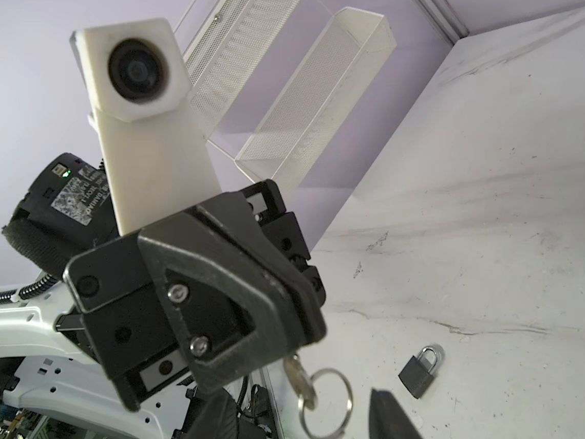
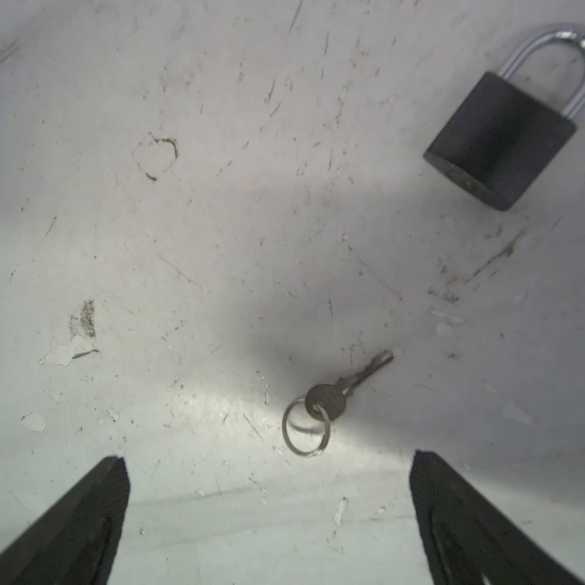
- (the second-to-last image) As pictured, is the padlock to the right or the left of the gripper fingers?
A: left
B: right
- B
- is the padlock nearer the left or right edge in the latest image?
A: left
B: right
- B
